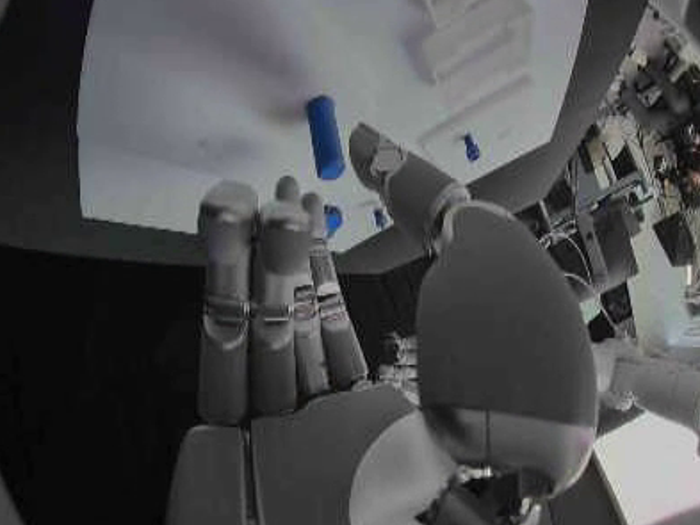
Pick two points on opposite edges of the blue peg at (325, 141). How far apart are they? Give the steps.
Actual span ~ 4.5 cm
Opposite edges: (317, 97), (333, 179)
Span in pixels = sqrt((333 - 317)**2 + (179 - 97)**2) = 84 px
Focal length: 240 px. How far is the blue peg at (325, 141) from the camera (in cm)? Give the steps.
Distance from the camera = focal length * actual span / span in pixels = 240 * 4.5 / 84 = 12.9 cm
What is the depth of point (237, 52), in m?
0.094
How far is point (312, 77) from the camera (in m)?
0.123
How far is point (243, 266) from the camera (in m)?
0.076
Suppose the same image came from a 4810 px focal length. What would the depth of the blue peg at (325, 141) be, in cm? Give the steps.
Distance from the camera = focal length * actual span / span in pixels = 4810 * 4.5 / 84 = 257.7 cm
